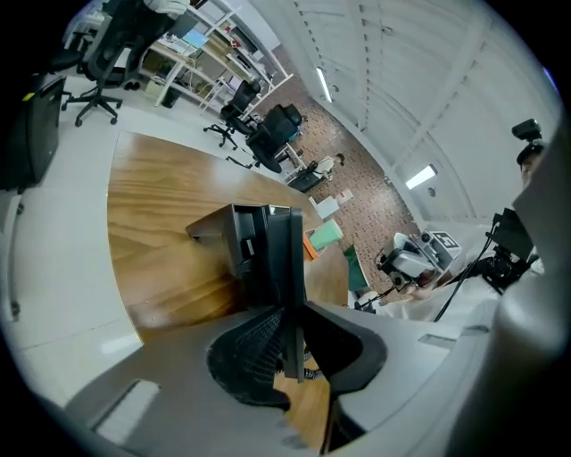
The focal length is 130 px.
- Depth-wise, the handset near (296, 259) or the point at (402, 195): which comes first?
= handset near (296, 259)
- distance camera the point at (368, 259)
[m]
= 2.95
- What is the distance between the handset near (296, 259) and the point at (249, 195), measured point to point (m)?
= 0.26
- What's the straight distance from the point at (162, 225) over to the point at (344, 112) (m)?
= 4.61
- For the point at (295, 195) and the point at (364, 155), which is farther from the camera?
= point at (364, 155)
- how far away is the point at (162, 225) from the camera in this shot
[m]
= 0.12
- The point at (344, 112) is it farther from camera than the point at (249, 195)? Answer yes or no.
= yes
